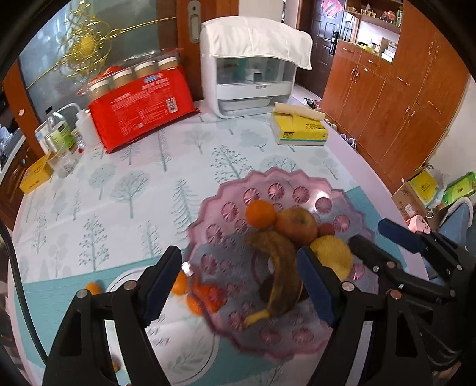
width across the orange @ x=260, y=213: 4.5 centimetres
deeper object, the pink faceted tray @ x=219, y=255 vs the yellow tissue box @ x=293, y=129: the yellow tissue box
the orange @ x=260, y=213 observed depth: 25.4 centimetres
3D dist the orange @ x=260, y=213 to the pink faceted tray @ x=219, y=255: 8.2 centimetres
